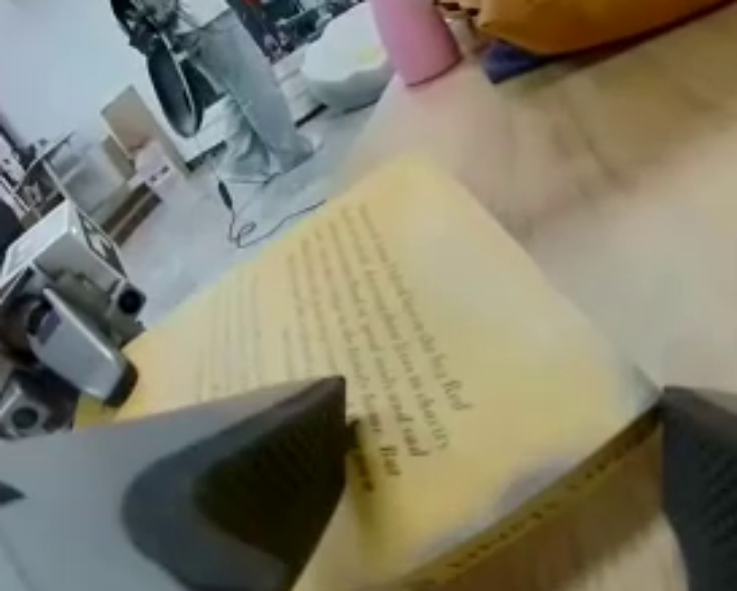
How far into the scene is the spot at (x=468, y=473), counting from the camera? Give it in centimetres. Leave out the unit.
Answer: 9.7
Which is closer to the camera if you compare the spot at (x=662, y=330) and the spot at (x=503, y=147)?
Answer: spot at (x=662, y=330)
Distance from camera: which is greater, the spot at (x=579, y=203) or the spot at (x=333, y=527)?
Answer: spot at (x=579, y=203)
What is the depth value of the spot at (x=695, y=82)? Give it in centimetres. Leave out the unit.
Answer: 16.7
